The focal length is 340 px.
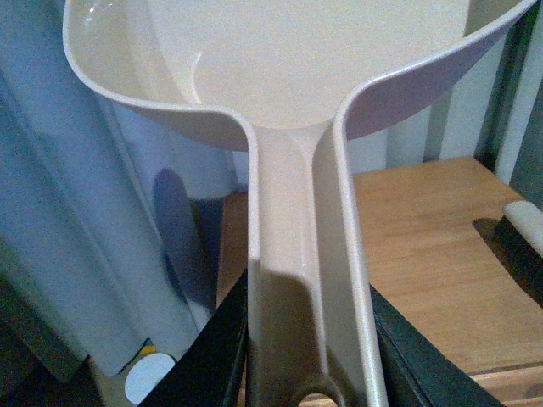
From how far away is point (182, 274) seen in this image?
2.264ft

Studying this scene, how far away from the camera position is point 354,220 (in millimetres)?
81

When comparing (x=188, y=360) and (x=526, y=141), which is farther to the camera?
(x=526, y=141)

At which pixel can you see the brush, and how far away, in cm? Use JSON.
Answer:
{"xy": [523, 223], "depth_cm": 42.6}

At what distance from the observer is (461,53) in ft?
0.300

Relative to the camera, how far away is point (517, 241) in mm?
458

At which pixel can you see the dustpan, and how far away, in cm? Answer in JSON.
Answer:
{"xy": [305, 68], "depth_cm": 18.7}

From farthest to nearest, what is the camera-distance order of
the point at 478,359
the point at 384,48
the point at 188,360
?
the point at 478,359
the point at 384,48
the point at 188,360

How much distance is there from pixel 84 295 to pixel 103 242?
17.4 cm

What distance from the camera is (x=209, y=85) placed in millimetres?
201

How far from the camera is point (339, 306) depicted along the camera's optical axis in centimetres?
8.0

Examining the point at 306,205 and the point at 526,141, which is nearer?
the point at 306,205

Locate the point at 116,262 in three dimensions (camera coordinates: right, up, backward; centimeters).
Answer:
(-30.4, -10.7, -66.4)

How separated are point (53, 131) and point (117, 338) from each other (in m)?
0.543

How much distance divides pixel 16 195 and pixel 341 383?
668mm

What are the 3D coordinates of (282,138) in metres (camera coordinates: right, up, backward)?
(0.004, 0.023, -0.114)

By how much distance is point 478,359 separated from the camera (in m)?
0.347

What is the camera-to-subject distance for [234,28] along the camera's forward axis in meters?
0.203

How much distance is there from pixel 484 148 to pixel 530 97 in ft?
0.397
